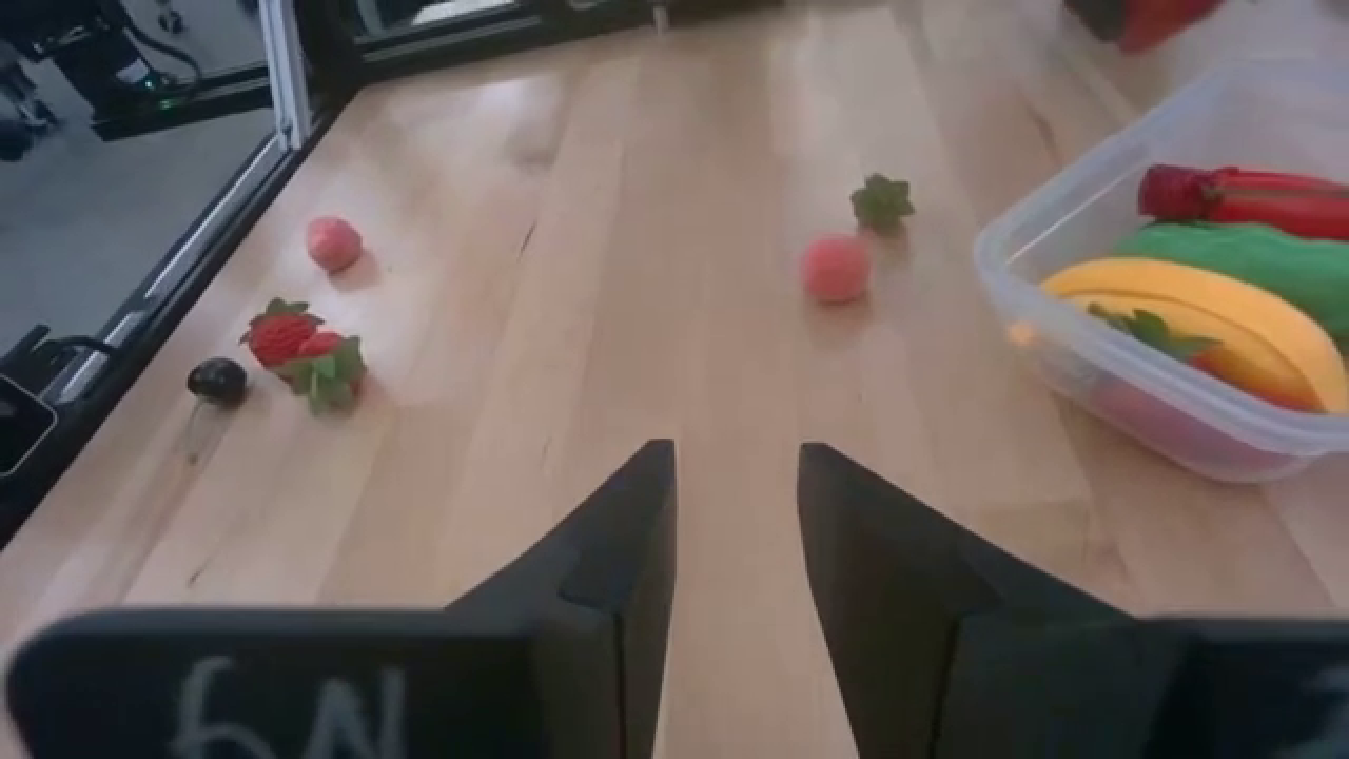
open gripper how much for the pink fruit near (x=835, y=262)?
2.9 centimeters
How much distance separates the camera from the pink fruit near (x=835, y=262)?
29.6 centimeters
